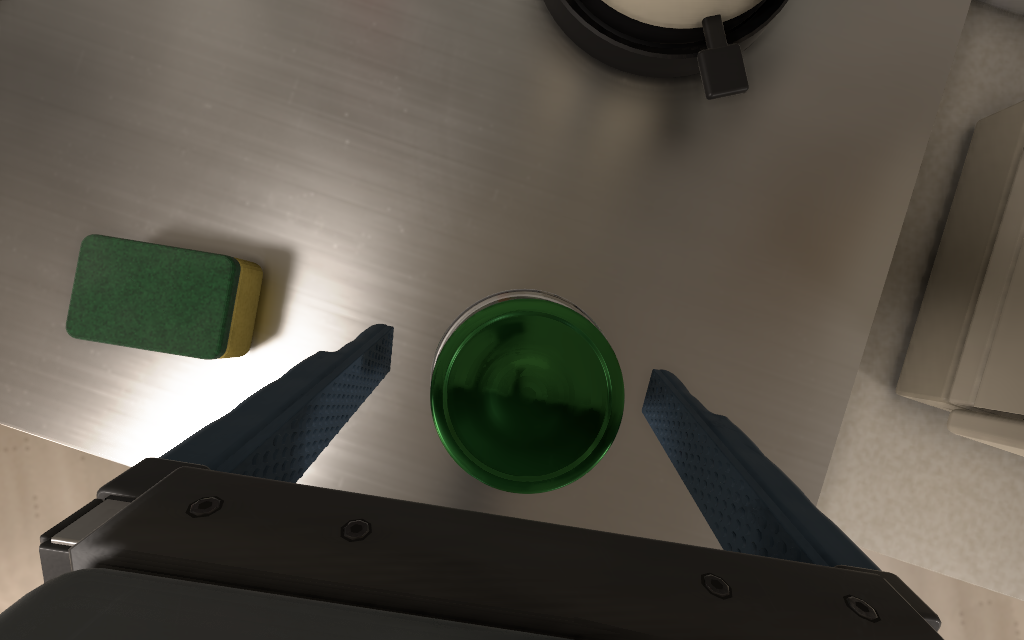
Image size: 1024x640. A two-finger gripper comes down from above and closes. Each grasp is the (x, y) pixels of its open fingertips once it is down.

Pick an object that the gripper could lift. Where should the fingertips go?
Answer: [[170, 364], [193, 235]]

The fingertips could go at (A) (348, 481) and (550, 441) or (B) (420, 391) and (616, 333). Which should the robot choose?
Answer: B

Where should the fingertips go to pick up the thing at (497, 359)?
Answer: [[422, 411], [625, 354]]

